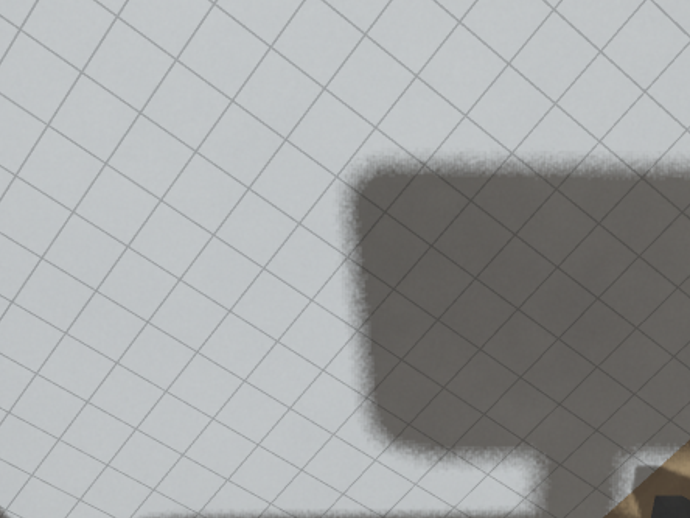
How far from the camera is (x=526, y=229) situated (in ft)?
0.357

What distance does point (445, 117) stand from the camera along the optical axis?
102 millimetres

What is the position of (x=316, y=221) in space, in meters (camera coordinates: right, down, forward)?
(-0.004, -0.005, 0.107)

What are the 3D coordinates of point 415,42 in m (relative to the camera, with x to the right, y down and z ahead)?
(0.009, -0.027, 0.098)

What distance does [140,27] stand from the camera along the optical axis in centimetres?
9.6

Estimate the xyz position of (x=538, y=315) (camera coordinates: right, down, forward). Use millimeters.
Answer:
(29, 8, 114)

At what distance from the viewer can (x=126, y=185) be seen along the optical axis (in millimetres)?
104

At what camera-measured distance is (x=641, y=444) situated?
4.92 inches

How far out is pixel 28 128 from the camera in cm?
10.0

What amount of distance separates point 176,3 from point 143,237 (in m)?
0.031

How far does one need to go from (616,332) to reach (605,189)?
0.076 ft

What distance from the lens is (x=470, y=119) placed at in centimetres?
10.2

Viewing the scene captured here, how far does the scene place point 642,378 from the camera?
120 millimetres

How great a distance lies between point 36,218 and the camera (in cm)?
10.5
